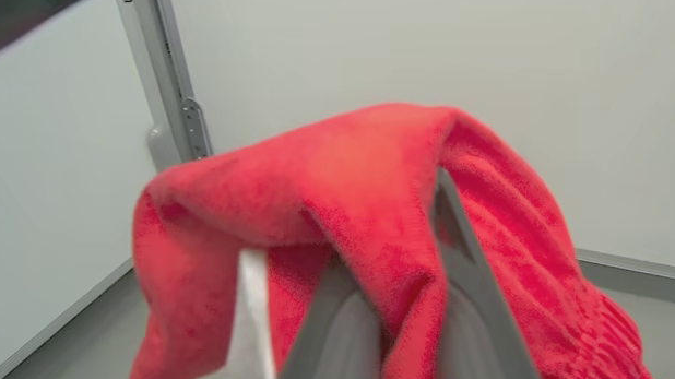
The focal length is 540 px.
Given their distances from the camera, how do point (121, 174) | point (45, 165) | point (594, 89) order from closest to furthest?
1. point (594, 89)
2. point (45, 165)
3. point (121, 174)

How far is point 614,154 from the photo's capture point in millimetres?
668

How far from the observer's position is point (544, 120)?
692 millimetres

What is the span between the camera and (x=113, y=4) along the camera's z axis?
78.5cm

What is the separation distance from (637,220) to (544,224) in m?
0.69

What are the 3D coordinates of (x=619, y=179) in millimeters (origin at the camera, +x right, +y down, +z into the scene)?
(377, -14, 681)

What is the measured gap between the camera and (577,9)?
60.3 cm

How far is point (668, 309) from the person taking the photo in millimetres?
751

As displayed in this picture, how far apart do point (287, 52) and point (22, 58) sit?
348 millimetres

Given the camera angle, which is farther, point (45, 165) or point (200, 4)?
point (200, 4)

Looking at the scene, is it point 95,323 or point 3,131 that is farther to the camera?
point 95,323

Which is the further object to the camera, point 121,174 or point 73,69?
point 121,174

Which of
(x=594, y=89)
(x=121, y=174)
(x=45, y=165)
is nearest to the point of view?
(x=594, y=89)

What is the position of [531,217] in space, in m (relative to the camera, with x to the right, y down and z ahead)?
(0.042, 0.006, 0.113)

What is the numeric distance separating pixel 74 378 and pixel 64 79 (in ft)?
1.44

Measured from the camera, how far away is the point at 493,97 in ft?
2.33

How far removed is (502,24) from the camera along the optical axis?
65.5cm

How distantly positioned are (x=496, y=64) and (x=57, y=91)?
57.6 centimetres

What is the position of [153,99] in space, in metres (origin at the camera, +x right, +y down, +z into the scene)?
(-0.291, -0.144, 0.885)

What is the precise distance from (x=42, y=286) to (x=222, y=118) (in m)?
0.39

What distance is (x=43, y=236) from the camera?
0.74m

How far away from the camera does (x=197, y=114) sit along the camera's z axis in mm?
1005

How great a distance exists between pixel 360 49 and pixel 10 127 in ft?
1.50
